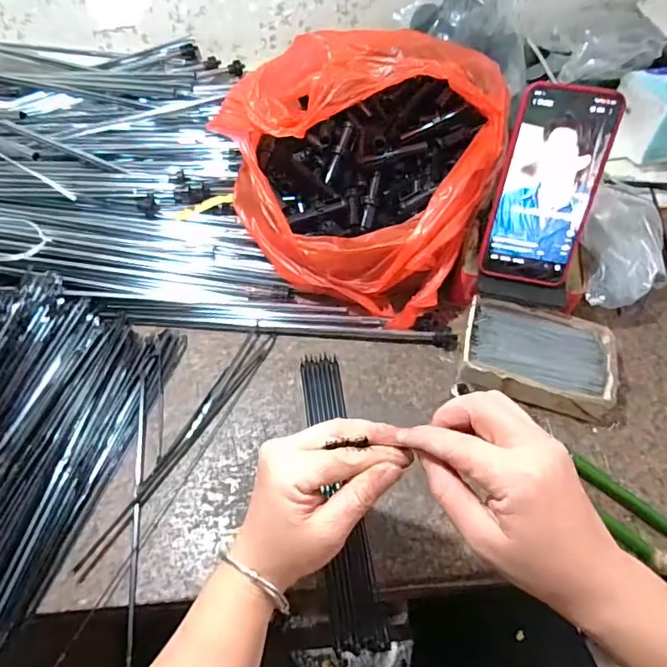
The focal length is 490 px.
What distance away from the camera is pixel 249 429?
43.7 cm

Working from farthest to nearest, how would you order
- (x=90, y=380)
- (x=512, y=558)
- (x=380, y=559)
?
(x=90, y=380), (x=380, y=559), (x=512, y=558)

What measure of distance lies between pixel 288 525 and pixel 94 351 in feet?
0.877

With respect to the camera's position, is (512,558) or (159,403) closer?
(512,558)

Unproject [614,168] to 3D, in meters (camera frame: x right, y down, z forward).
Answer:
(0.368, -0.218, 0.657)

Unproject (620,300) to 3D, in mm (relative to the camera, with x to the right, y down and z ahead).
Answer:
(276, -32, 489)

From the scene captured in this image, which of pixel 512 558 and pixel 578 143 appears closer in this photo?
pixel 512 558

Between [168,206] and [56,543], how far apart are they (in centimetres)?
34.4

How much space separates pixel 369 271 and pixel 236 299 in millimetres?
141

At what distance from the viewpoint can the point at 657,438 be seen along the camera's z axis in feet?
1.478

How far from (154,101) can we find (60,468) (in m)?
0.477

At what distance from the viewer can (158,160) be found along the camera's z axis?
58.4 centimetres

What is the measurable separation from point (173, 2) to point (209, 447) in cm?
56.1

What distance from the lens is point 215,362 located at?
1.557ft

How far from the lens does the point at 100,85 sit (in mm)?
625

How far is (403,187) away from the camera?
0.520 m

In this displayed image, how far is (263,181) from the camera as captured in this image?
463 mm

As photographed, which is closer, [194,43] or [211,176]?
[211,176]

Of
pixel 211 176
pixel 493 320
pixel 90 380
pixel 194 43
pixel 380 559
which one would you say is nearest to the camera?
pixel 380 559

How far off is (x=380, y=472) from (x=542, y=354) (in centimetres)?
25.4

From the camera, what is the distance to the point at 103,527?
0.385 m

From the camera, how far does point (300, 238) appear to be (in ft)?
1.535

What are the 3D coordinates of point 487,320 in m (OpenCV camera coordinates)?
(0.146, -0.013, 0.476)
